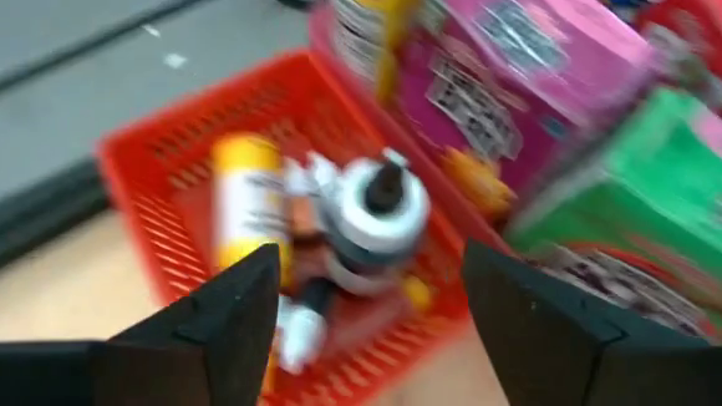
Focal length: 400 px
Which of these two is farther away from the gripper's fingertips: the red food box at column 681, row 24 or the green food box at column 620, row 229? The red food box
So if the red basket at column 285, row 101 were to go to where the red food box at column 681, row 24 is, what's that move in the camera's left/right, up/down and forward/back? Right 0.146 metres, up 0.011 metres, back 0.079 metres
